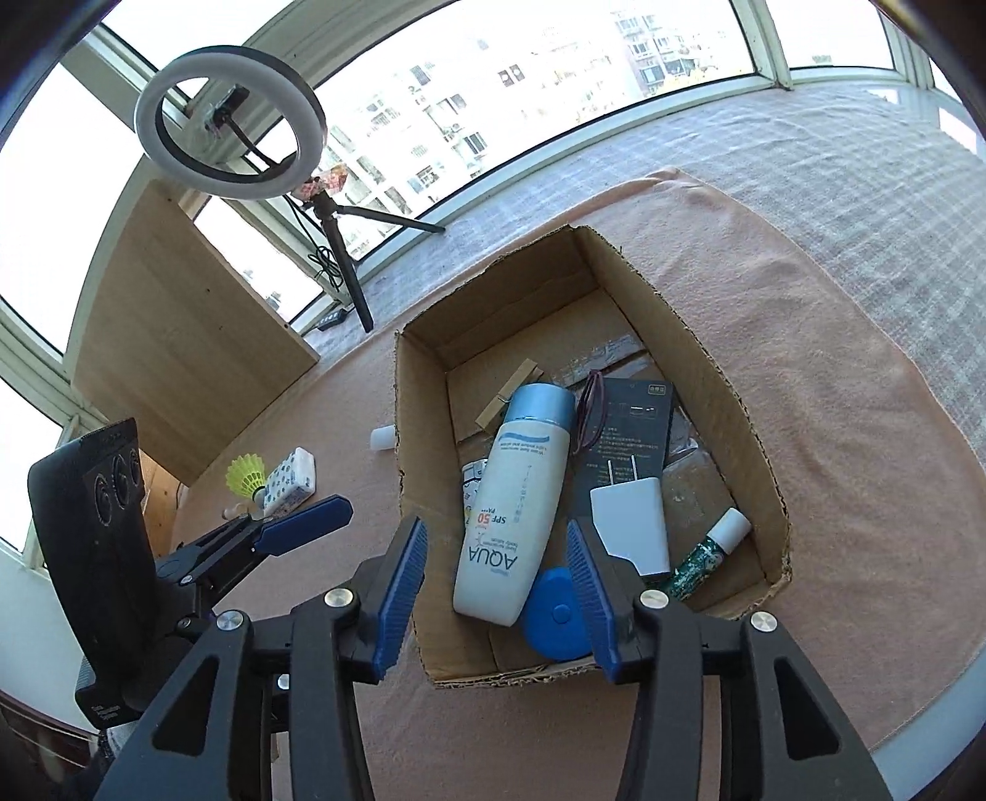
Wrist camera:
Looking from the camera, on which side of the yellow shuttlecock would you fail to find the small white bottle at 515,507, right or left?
left
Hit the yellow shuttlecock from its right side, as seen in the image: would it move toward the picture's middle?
no
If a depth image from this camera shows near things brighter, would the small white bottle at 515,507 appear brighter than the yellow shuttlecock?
yes
